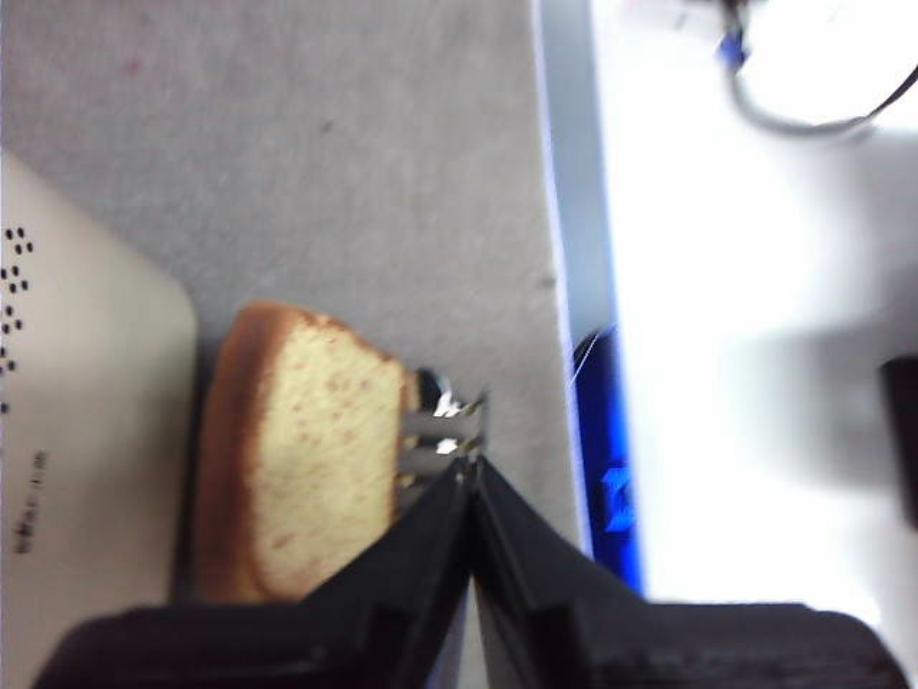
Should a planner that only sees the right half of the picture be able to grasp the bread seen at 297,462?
no
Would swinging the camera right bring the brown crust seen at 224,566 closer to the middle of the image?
no
